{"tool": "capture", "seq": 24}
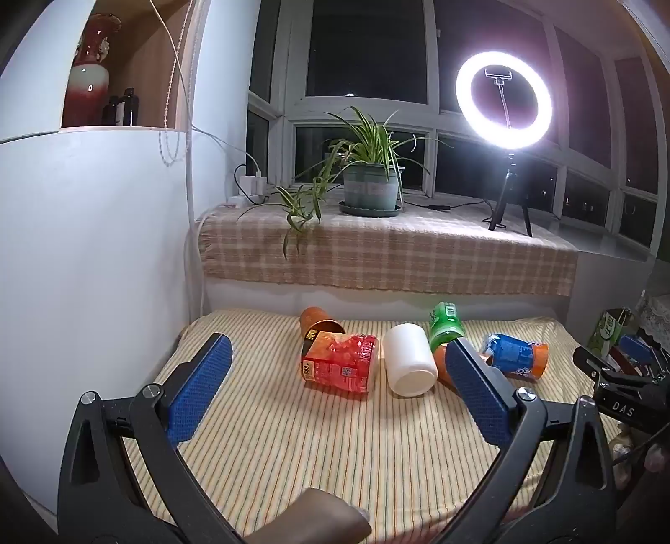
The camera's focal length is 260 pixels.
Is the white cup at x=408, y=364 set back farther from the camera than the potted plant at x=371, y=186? no
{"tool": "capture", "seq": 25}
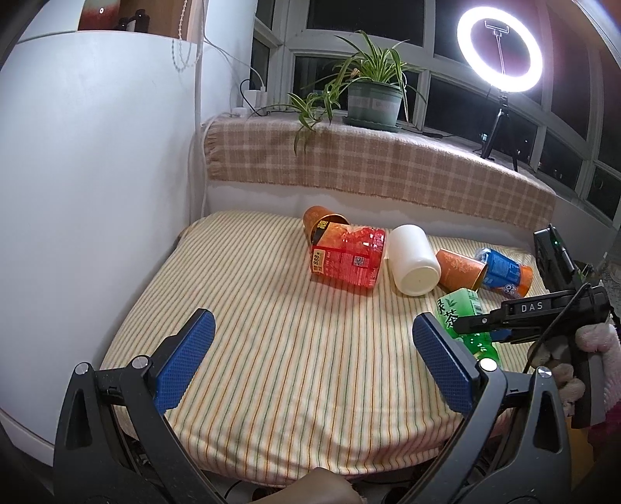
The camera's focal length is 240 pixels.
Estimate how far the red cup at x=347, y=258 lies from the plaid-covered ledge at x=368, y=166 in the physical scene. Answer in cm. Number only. 23.7
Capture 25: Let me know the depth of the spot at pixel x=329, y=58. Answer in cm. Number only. 90.4
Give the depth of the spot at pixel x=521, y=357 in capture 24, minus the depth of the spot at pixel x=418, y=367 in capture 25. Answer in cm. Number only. 8.9
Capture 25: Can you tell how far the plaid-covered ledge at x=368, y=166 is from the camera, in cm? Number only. 44.6
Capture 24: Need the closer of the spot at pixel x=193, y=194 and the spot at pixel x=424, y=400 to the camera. spot at pixel x=424, y=400
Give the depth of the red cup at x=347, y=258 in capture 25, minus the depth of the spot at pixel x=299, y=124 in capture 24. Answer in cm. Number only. -77.1
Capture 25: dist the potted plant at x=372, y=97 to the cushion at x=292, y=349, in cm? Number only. 51.5
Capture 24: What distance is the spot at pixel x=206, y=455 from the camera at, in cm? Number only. 21.4
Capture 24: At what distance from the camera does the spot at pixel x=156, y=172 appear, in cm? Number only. 35.5
